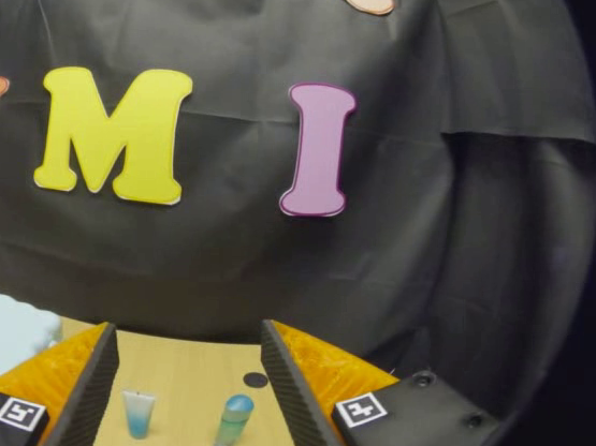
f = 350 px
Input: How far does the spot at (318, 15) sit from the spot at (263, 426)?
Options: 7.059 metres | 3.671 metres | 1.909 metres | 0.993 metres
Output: 0.993 metres
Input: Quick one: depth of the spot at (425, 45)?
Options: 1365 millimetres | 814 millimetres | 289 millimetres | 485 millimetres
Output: 814 millimetres
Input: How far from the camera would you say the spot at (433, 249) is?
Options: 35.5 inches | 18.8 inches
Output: 35.5 inches
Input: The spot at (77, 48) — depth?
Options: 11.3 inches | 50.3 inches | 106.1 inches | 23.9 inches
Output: 23.9 inches
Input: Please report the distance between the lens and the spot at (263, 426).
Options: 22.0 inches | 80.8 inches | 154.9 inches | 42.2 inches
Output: 22.0 inches
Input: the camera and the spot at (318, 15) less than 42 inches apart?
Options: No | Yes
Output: Yes
